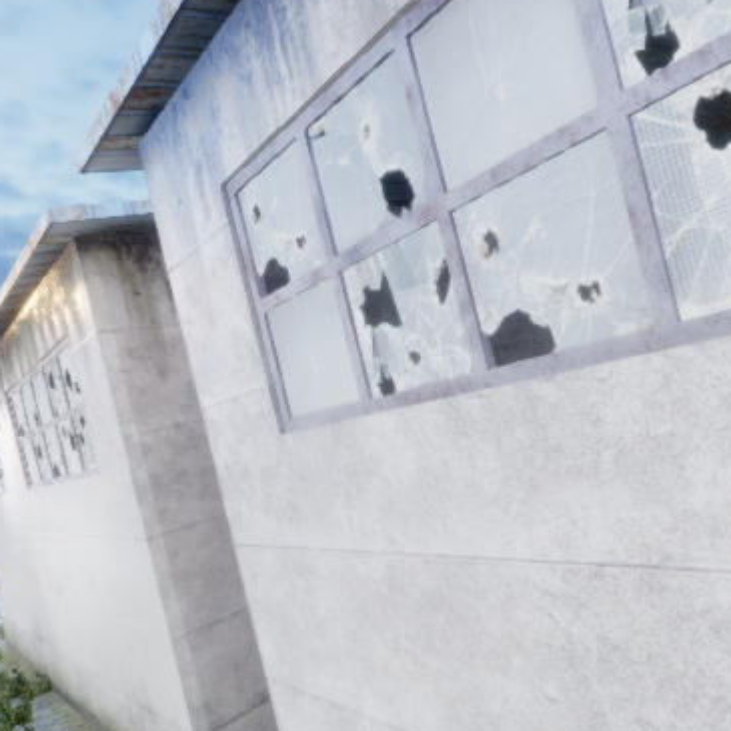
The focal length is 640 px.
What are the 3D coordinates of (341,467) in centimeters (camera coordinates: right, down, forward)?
(-16, 75, 465)

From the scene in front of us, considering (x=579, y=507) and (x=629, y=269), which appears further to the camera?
(x=629, y=269)

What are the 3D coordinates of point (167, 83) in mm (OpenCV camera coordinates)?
(-1633, -2343, 5550)

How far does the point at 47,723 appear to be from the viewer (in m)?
13.7

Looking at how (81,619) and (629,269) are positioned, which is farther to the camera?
(81,619)

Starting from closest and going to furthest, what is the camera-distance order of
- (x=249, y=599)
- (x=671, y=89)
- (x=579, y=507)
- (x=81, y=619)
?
(x=671, y=89)
(x=579, y=507)
(x=249, y=599)
(x=81, y=619)

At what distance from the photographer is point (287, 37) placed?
172 inches

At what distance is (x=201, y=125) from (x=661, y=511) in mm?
4630

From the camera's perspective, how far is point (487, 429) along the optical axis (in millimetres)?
3482

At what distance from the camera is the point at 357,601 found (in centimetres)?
476

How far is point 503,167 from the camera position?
10.6 feet

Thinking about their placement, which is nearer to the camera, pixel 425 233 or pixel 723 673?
pixel 723 673

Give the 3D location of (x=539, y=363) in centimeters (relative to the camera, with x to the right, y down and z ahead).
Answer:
(89, -1, 322)

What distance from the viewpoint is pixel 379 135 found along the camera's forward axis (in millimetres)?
8061

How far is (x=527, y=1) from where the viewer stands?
6.03m

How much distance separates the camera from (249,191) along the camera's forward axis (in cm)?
679

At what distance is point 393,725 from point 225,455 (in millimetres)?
2802

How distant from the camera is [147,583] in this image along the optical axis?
8.67m

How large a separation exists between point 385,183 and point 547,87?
108 inches

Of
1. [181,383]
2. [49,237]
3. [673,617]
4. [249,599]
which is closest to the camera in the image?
[673,617]

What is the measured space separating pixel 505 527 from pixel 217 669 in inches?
259

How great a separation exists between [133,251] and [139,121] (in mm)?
3235

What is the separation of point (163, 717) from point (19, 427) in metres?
7.56
